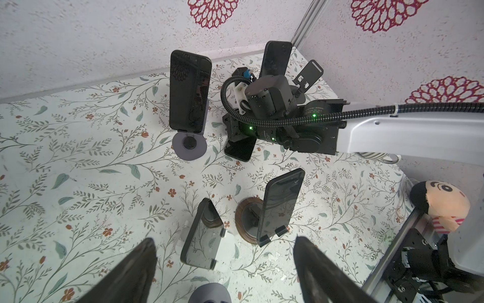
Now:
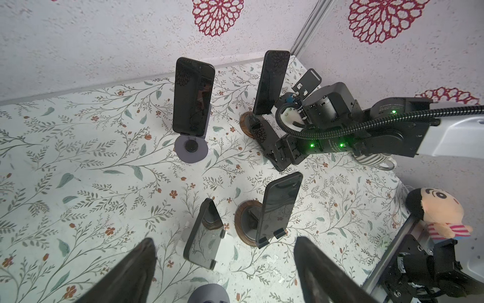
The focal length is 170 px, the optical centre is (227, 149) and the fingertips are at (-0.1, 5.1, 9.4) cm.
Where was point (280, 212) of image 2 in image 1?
[281, 208]
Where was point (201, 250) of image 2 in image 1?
[202, 249]
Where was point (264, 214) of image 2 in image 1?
[266, 210]
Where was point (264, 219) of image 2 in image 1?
[266, 216]
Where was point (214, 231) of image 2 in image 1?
[215, 229]
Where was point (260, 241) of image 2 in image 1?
[261, 239]
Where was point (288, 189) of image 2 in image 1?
[290, 185]
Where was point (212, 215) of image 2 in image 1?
[212, 213]
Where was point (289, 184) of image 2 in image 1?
[290, 180]
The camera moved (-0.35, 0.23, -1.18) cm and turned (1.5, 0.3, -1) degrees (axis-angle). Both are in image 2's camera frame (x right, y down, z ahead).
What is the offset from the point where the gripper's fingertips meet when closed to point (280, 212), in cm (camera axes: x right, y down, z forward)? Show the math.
In image 1: (281, 208)
Lens distortion: small
Without the rotation = (281, 208) rotated by (-1.5, -0.3, 1) degrees = (279, 214)
Shift in y = 214 - 212 = 2 px, too small to triangulate
Estimated depth: about 30.3 cm
Right of the camera: about 9.4 cm
Down from the camera: about 10.6 cm
Offset = (right, down, depth) - fingertips = (9.4, 10.6, 30.3) - (-0.1, 5.1, 9.4) = (9.5, 5.5, 20.9) cm
Between the fingers? no
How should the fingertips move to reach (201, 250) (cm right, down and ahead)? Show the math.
In image 1: (202, 249)
Lens distortion: small
Without the rotation = (202, 249) rotated by (-1.5, -0.3, 1) degrees = (199, 255)
Shift in y = 255 - 250 = 5 px, too small to triangulate
Estimated depth: about 23.0 cm
Right of the camera: about -3.5 cm
Down from the camera: about 12.8 cm
Offset = (right, down, depth) - fingertips = (-3.5, 12.8, 23.0) - (-0.1, 5.1, 9.4) = (-3.4, 7.7, 13.6) cm
Between the fingers? no
